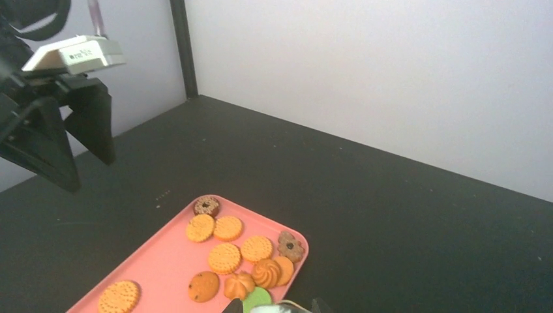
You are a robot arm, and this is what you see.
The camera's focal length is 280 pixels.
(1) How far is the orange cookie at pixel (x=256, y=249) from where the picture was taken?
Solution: About 16.5 inches
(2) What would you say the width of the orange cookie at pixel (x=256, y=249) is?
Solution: About 1.9 inches
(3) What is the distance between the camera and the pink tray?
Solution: About 16.0 inches
